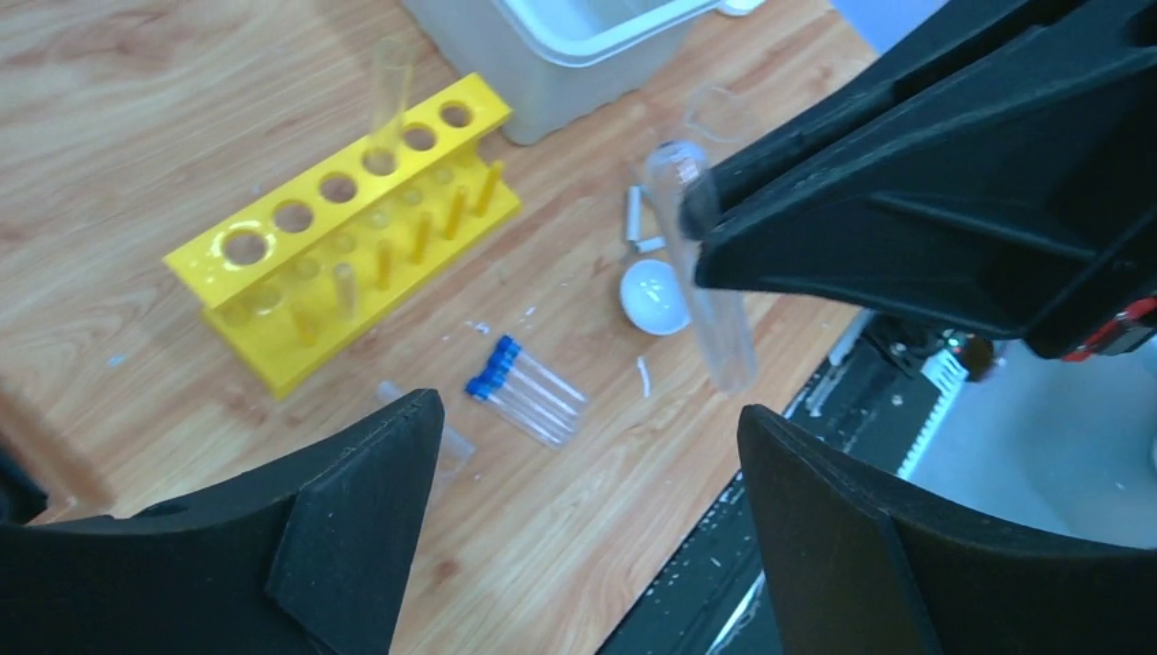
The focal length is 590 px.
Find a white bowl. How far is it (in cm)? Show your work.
Pixel: (648, 294)
Endpoints: (638, 261), (664, 334)
Apparent size = √((664 - 638)² + (334 - 261)²) = 77 px
Real size ≈ 6.5 cm
Distance from the camera = focal length × real size / apparent size = 590 × 6.5 / 77 = 49.8 cm
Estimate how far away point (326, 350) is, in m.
0.396
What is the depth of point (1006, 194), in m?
0.118
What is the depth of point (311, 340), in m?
0.391
